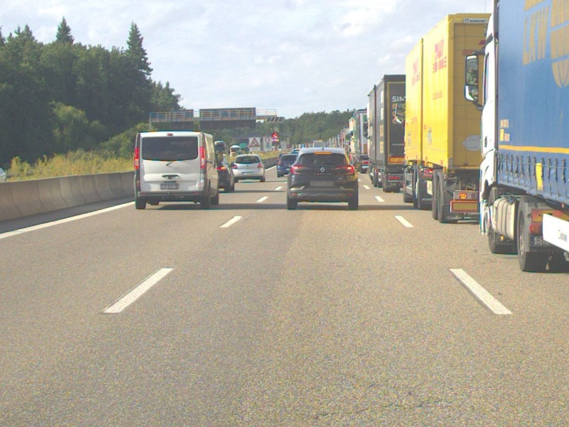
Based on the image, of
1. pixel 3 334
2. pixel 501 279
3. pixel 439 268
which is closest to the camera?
pixel 3 334

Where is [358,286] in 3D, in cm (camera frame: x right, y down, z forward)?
(81, 79, 1961)

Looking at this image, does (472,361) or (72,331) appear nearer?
(472,361)

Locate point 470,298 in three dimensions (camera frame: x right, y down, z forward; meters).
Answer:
(1.88, 0.85, 18.12)

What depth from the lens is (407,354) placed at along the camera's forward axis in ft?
43.8

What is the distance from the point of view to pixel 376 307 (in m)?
17.2

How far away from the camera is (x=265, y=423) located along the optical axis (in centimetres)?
997

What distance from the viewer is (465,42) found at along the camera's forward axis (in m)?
33.0

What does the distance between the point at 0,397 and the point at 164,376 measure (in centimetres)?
132

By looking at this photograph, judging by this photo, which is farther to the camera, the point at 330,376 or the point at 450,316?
the point at 450,316

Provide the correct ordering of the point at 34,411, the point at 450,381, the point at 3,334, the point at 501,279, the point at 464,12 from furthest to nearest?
1. the point at 464,12
2. the point at 501,279
3. the point at 3,334
4. the point at 450,381
5. the point at 34,411

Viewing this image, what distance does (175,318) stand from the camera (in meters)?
16.0

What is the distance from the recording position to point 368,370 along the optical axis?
40.4 ft

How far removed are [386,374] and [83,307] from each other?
575 cm

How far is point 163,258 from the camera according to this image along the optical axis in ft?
80.7

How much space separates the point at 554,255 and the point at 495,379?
9425 millimetres

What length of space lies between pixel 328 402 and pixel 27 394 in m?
1.92

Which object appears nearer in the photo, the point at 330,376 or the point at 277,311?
the point at 330,376

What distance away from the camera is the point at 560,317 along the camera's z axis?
1616cm

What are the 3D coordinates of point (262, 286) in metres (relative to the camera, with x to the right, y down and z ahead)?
(-0.24, 0.79, 19.61)

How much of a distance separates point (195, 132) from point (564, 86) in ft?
84.9

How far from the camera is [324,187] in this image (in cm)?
4325

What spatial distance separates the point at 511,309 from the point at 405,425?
23.2 feet
